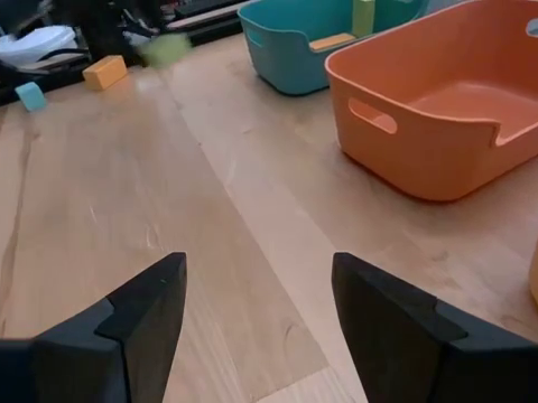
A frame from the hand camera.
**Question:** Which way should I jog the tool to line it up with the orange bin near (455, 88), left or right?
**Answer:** Right, that's it.

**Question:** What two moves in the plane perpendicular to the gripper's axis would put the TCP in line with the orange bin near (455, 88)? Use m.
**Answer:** You'd move 0.223 meters to the right and 0.037 meters up.

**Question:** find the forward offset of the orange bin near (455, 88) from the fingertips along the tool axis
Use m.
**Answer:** 0.289 meters or so.

